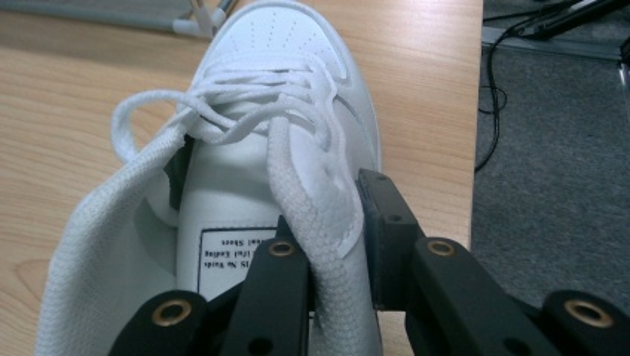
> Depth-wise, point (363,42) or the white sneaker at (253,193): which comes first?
the white sneaker at (253,193)
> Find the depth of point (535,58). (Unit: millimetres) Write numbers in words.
one thousand forty-seven millimetres
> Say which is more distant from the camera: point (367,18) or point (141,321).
point (367,18)
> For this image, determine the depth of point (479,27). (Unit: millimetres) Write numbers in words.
two hundred forty-six millimetres
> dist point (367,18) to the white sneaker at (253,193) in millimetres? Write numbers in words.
two hundred ten millimetres
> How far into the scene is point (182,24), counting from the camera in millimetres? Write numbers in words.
two hundred fifty-six millimetres
